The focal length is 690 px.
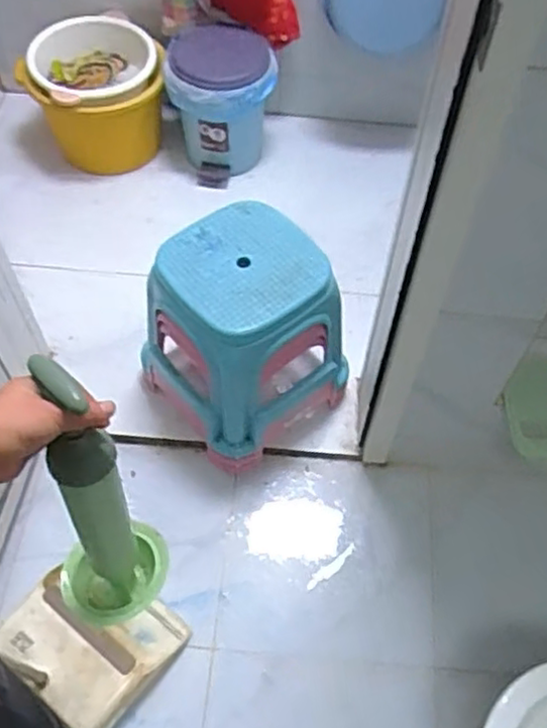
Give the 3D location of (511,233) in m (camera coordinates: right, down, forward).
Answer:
(0.307, -0.169, 0.887)

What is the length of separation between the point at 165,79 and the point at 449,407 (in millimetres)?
999

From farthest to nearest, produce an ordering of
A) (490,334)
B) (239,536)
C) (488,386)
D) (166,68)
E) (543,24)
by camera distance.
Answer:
(166,68)
(239,536)
(488,386)
(490,334)
(543,24)

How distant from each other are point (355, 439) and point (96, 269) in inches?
28.73

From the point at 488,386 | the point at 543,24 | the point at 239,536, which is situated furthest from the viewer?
the point at 239,536

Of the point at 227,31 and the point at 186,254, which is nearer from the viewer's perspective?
the point at 186,254

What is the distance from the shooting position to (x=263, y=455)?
1.43 m

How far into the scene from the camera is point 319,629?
4.165ft

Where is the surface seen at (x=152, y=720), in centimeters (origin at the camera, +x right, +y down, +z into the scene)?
(-20.6, 61.2, 119.6)

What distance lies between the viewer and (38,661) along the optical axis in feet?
3.81

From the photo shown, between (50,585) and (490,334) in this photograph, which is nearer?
(490,334)

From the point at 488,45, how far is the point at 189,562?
1.02 metres

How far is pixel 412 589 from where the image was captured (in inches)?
51.33

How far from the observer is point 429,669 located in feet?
4.00

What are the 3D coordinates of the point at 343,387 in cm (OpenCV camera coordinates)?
(14.7, 5.0, 144.7)

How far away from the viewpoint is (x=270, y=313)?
1.13m

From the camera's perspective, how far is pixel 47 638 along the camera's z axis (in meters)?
1.18

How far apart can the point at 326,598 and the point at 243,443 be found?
332 millimetres

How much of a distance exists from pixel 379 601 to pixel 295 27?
4.268 ft

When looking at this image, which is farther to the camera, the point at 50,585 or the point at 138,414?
the point at 138,414

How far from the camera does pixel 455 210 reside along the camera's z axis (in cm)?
87.1

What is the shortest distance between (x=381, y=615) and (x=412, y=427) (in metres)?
0.35

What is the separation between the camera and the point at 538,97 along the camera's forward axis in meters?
0.71
